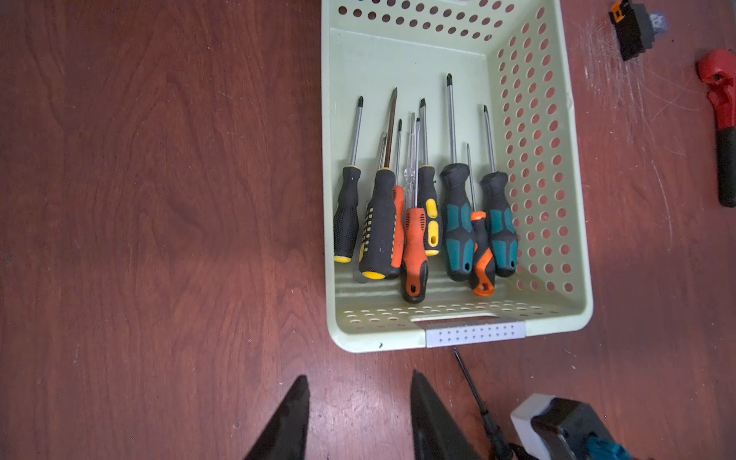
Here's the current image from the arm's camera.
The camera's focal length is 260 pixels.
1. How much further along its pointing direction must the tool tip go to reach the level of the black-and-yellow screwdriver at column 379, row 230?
13.3 centimeters along the approach axis.
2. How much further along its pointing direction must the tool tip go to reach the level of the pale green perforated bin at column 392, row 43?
28.2 centimeters along the approach axis.
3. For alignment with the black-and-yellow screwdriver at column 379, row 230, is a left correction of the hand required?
No
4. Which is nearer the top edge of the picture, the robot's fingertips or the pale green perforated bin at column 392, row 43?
The pale green perforated bin at column 392, row 43 is closer to the top edge than the robot's fingertips.
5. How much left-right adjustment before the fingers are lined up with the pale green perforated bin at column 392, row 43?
Just about 3.2 centimeters to the right.
